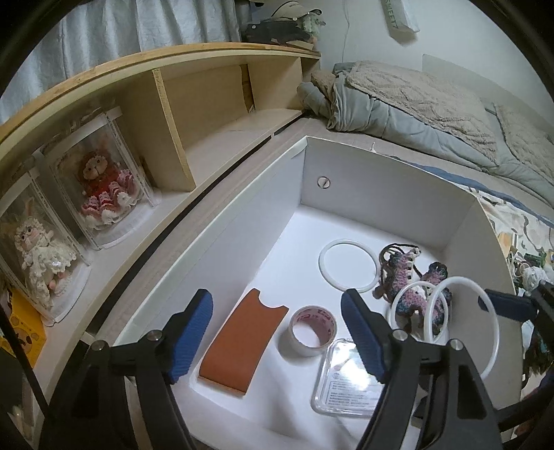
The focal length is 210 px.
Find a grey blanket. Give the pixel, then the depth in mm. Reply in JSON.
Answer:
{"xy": [433, 104], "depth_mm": 498}

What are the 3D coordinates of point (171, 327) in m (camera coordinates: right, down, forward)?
(-0.044, 0.038, 0.077)

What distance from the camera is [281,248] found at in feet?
0.888

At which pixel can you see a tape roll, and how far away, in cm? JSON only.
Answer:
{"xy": [313, 331], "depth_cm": 18.9}

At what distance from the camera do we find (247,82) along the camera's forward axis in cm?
75.8

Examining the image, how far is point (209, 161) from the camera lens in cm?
46.6

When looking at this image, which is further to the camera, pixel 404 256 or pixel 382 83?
pixel 382 83

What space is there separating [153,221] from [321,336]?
0.321 meters

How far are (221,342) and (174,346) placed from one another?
11.2cm

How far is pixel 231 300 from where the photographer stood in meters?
0.195

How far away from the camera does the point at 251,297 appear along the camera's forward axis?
0.683ft

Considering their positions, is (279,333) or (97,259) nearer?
(279,333)

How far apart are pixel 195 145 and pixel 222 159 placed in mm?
193

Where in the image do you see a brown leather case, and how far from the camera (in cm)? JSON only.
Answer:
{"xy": [242, 343], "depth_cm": 16.9}

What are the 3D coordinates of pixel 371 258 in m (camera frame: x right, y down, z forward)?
(0.125, 0.027, 0.259)

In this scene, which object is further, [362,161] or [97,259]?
[97,259]

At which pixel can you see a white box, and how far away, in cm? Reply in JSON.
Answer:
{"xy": [391, 180], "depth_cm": 24.1}

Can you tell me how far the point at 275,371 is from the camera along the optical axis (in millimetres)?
165

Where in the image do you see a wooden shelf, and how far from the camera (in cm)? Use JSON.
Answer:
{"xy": [208, 104], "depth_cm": 61.4}

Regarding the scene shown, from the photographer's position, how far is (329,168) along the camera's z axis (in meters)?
0.274

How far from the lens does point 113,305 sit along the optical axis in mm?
249

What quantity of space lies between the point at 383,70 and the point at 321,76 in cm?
26.8

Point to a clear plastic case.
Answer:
(346, 377)
